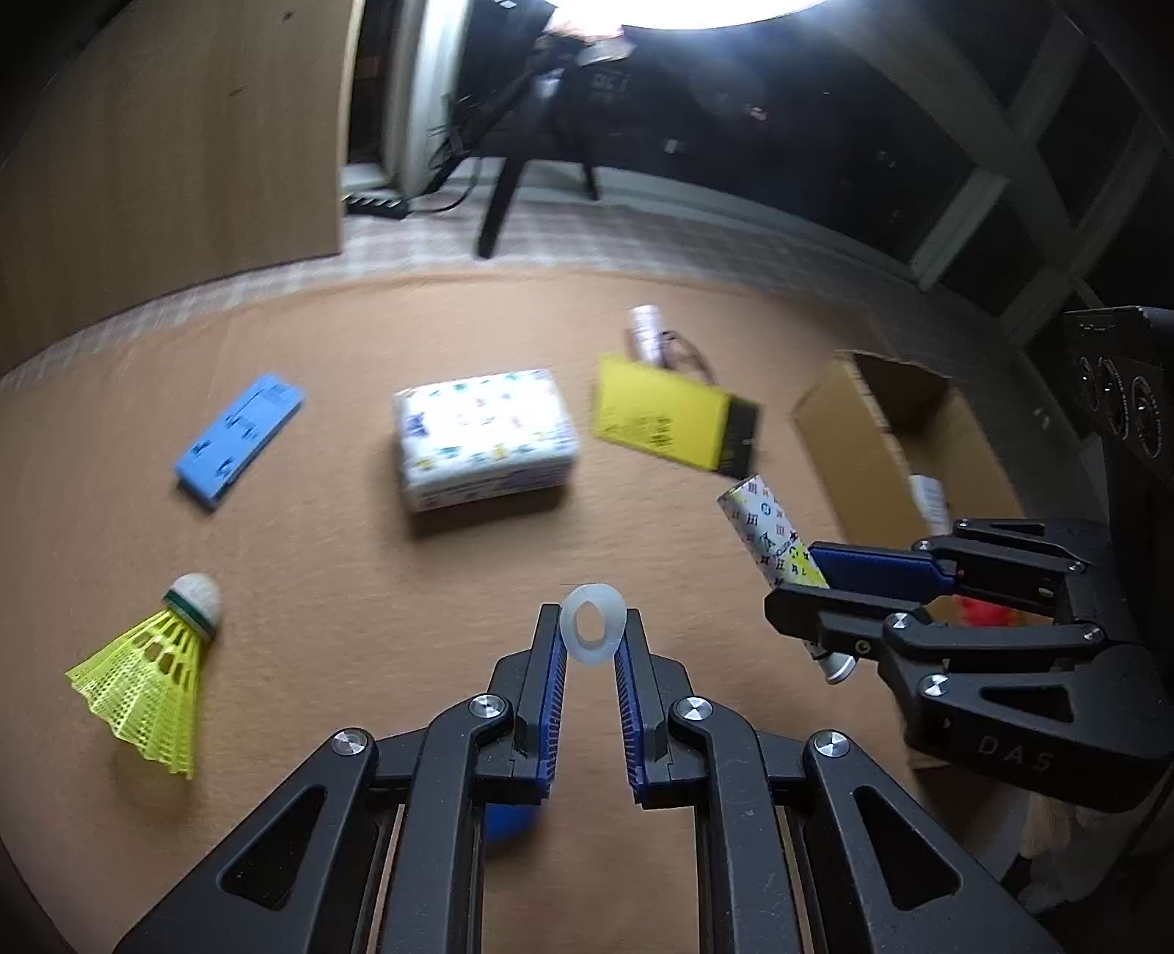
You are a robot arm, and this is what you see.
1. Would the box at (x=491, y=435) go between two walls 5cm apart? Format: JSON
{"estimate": false}
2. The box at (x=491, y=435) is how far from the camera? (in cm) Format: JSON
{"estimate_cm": 18.4}
